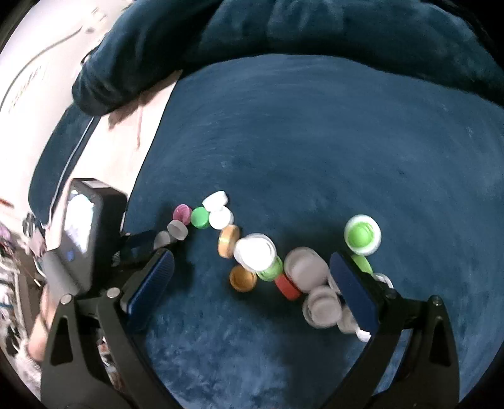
Could you tell me how far apart the green-and-white lid at 362,234 and the gold cap at 243,278 really are?
1: 24cm
2: 14cm
-> 2
open gripper how much for the gold cap at 243,278?
1: 3cm
2: 5cm
-> 1
What's the depth of the green-and-white lid at 362,234 in this frame?
1: 18cm
2: 31cm
3: 54cm
-> 1
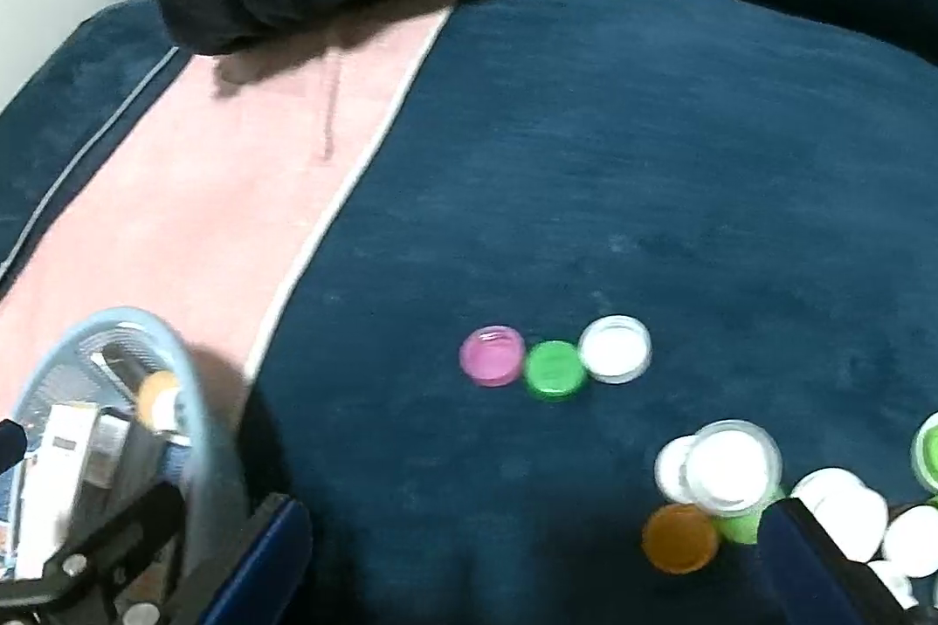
Could you tell me how far apart the basket at 197,408 and the pink cap at 492,355 really are?
1: 20cm
2: 14cm
3: 29cm
4: 43cm
-> 2
open gripper how much for the green cap at 555,368? Roughly is fine.
-> 3cm
What's the depth of the green cap at 555,368 in this frame?
1: 25cm
2: 12cm
3: 3cm
4: 6cm
-> 1
